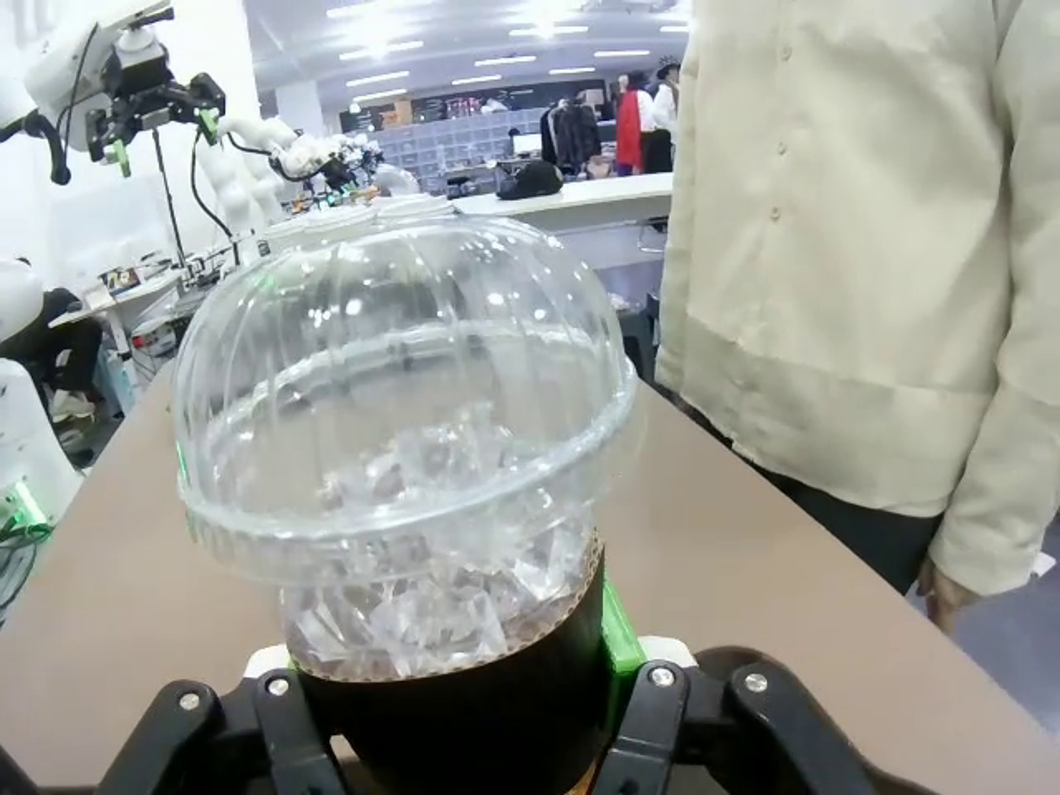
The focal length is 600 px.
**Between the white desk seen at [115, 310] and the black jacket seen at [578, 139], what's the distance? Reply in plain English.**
The distance from the white desk seen at [115, 310] to the black jacket seen at [578, 139] is 559.7 centimeters.

